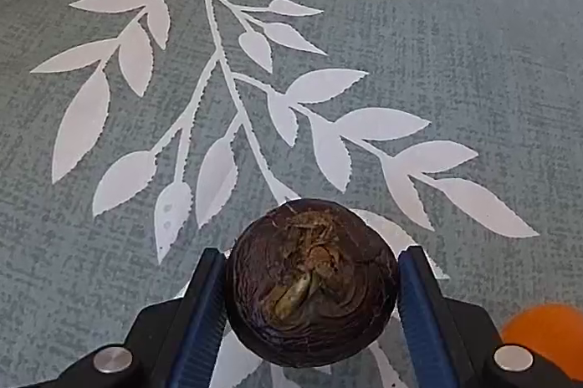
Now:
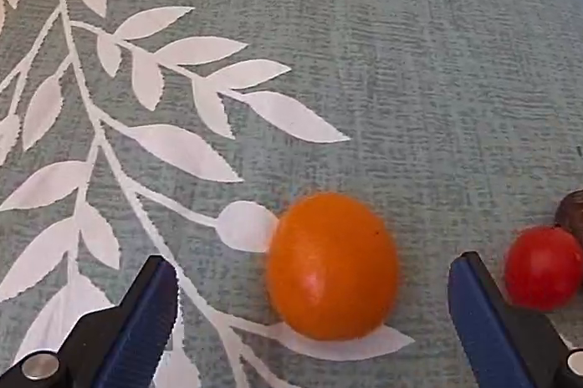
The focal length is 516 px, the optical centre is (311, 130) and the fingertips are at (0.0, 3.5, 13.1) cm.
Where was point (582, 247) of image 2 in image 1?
out of view
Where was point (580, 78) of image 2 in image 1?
out of view
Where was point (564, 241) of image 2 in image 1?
out of view
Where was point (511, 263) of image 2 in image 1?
out of view
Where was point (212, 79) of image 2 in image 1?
[401, 160]
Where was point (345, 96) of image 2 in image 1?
[530, 188]
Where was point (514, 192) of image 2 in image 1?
out of view
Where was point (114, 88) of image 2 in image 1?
[295, 160]
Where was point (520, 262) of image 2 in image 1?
out of view
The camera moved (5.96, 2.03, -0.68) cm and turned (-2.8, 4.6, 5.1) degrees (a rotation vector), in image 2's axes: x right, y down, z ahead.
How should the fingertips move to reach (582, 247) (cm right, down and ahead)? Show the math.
Match in image 1: out of view, so can't triangulate
Depth ≈ 15.3 cm
Right of the camera ≈ 9.1 cm
Down from the camera ≈ 3.9 cm
From the fingertips = (right, down, depth) - fingertips = (9.1, 3.9, 15.3) - (0.0, 3.5, 13.1) = (9.1, 0.4, 2.2) cm
Between the fingers? no
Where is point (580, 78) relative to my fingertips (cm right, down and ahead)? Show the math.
Match in image 1: out of view, so can't triangulate
Depth ≈ 23.6 cm
Right of the camera ≈ 13.6 cm
Down from the camera ≈ -2.7 cm
From the fingertips = (right, down, depth) - fingertips = (13.6, -2.7, 23.6) - (0.0, 3.5, 13.1) = (13.6, -6.2, 10.5) cm
Between the fingers? no
